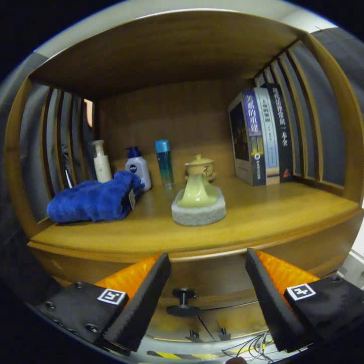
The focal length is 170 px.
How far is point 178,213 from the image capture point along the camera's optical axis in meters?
0.210

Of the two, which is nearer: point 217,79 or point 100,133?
point 217,79

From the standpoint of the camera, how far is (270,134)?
0.999 feet

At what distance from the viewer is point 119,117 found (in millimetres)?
486

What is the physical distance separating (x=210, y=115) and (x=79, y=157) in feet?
1.348

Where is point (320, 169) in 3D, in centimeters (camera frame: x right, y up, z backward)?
(25.1, 3.0, -22.6)

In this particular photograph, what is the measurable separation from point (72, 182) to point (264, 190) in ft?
1.471

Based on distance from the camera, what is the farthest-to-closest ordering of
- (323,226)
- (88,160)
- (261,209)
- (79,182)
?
(88,160) → (79,182) → (261,209) → (323,226)

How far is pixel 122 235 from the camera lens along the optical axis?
20.1 cm

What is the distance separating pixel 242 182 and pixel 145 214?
10.01 inches

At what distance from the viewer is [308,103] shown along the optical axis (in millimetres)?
203

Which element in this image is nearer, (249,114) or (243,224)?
(243,224)

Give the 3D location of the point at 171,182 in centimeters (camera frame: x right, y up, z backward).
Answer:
(-2.9, -0.2, -45.7)

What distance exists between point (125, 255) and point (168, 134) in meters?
0.422

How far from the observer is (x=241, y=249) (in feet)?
0.469

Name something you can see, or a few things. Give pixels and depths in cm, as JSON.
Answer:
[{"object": "lidded cup", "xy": [201, 167], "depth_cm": 42.1}, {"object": "wooden countertop", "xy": [282, 212], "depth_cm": 19.0}, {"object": "grey sponge", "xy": [198, 202], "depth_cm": 21.1}, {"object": "blue towel", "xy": [95, 199], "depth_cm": 24.2}]

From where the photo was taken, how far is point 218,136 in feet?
1.598

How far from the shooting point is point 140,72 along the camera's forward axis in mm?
343
